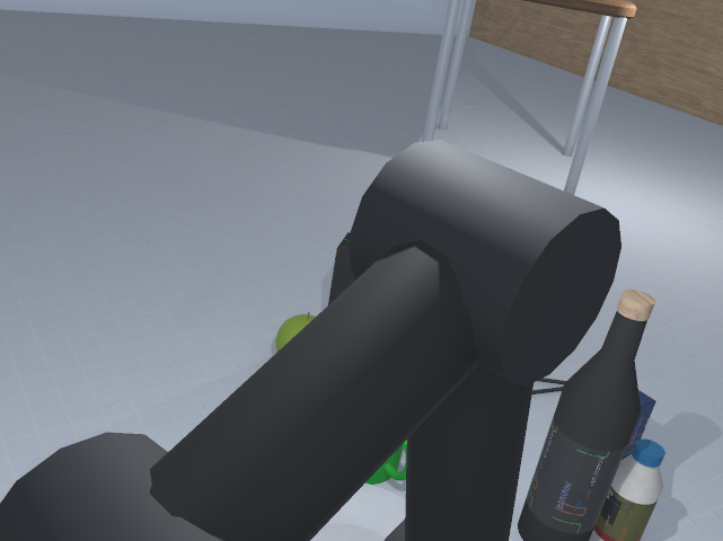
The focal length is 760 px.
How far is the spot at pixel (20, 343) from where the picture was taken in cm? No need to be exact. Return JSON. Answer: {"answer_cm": 100}
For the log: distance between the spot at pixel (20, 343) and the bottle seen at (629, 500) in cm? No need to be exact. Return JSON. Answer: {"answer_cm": 78}
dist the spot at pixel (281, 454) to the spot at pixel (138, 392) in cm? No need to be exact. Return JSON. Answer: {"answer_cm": 72}
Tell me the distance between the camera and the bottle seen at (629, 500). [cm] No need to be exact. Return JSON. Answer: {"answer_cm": 79}
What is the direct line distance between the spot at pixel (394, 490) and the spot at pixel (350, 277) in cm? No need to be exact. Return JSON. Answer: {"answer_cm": 31}
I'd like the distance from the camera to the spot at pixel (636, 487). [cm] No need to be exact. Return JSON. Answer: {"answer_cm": 78}
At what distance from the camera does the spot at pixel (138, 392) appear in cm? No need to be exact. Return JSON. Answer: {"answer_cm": 95}
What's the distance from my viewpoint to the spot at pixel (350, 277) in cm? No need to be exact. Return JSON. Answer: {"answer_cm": 105}
